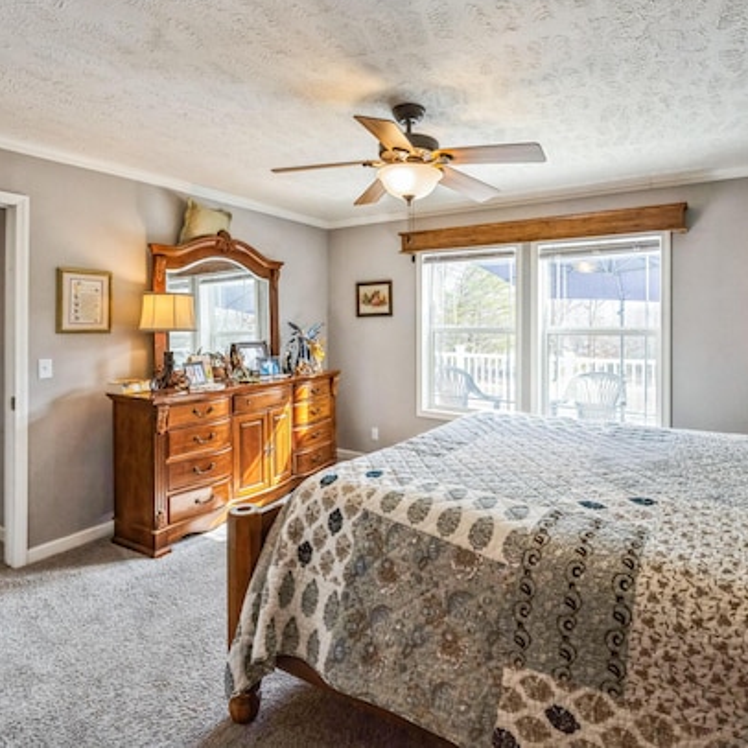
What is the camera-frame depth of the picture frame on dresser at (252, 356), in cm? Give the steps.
Edge pixels: (229, 356), (270, 356)
Actual size across the line of sight ≈ 34.5 cm
Size in pixels = 270 − 229 = 41 px
Focal length ≈ 510 px
Distance from the camera = focal length × actual size ÷ size in pixels = 510 × 34.5 ÷ 41 = 429.1 cm
